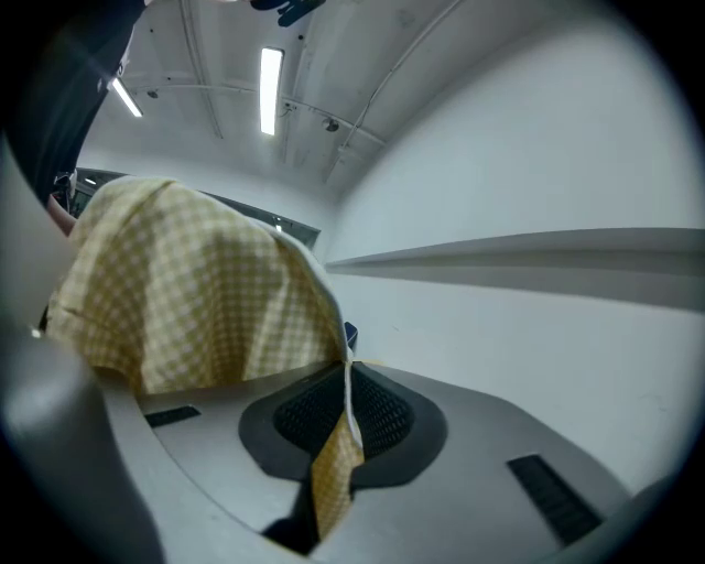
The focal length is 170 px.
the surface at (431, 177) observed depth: 0.89 m
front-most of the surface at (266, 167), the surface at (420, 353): the surface at (420, 353)
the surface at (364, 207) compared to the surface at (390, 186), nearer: the surface at (390, 186)
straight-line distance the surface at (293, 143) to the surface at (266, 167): 0.80 m
